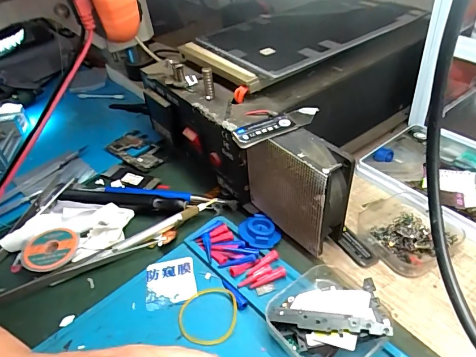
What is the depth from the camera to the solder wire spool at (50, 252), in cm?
30.9
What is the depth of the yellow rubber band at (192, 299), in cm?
25.5
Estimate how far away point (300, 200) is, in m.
0.264
